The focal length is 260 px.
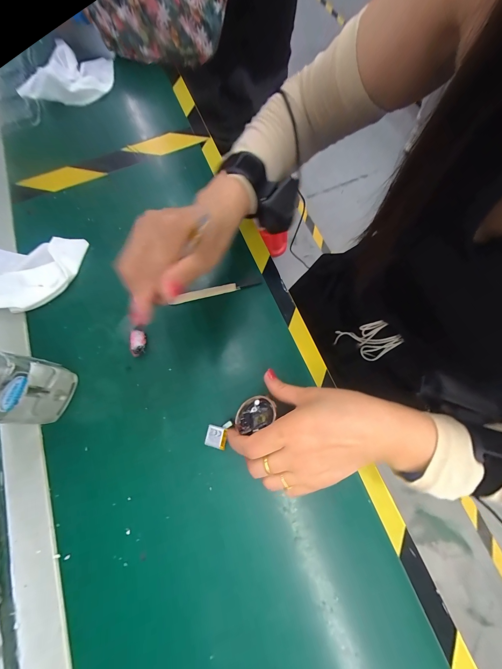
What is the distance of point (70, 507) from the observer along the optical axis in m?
0.249

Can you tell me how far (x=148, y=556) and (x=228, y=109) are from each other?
830 mm

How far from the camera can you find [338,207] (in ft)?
4.449

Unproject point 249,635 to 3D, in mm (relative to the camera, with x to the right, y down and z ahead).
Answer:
(-2, 251, 218)

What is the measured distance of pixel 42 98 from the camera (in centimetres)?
41.0

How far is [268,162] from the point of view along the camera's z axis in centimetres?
27.3

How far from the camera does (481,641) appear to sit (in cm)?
75.6

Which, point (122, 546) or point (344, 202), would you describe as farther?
point (344, 202)

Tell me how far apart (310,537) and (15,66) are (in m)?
0.774

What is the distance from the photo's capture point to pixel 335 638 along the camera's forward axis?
8.34 inches

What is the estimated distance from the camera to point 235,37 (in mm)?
475

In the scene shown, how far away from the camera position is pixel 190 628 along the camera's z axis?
219 millimetres

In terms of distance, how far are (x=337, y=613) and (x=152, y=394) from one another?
0.250 metres

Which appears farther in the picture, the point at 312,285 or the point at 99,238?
the point at 312,285

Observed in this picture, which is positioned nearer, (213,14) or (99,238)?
(99,238)

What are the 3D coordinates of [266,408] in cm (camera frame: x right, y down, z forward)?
(1.5, 7.2, 25.5)

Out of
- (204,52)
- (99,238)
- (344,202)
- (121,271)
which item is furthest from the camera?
(344,202)

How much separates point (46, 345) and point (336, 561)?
0.365 meters

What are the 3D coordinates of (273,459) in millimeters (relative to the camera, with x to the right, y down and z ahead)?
(18, 102, 213)

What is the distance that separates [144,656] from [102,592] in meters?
0.059

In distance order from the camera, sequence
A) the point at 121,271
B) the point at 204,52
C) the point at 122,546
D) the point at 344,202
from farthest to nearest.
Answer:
the point at 344,202 > the point at 204,52 > the point at 122,546 > the point at 121,271

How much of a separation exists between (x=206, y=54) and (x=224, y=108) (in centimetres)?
15.9

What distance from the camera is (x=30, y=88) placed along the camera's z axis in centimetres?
39.5
